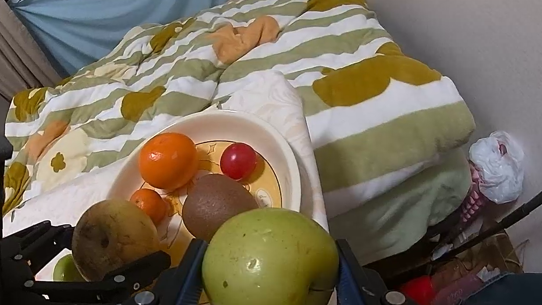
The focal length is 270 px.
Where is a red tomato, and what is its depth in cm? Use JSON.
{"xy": [239, 160], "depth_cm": 22.3}
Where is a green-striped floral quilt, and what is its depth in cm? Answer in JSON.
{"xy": [382, 116], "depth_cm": 37.4}
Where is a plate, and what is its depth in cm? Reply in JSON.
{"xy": [275, 184], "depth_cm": 22.5}
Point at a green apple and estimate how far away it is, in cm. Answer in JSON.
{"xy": [270, 263], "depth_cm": 8.5}
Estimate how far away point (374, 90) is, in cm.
38.6
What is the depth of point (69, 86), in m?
0.836
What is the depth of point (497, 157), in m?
0.422
